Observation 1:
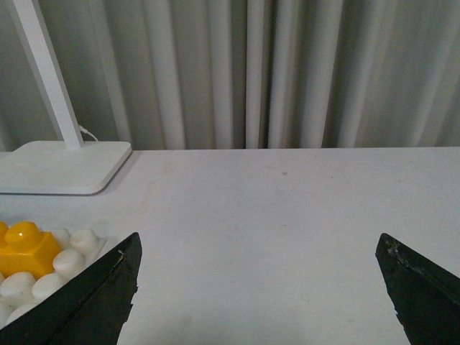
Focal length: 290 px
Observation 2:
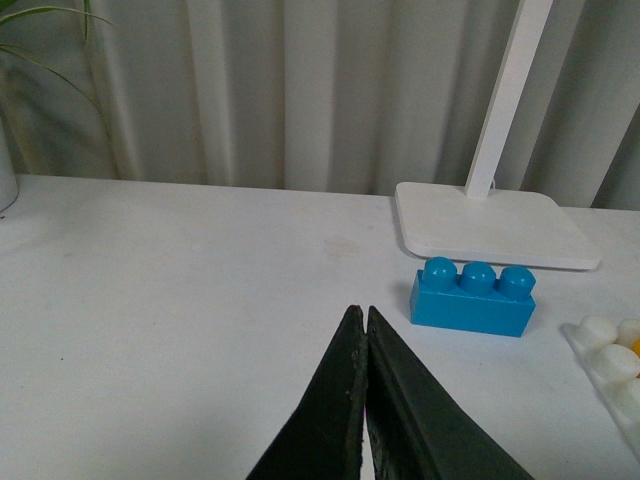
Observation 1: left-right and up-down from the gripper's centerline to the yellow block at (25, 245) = 7.5 inches to the left and 4.4 inches down
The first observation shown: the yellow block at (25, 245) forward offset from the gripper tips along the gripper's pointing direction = 4.4 inches
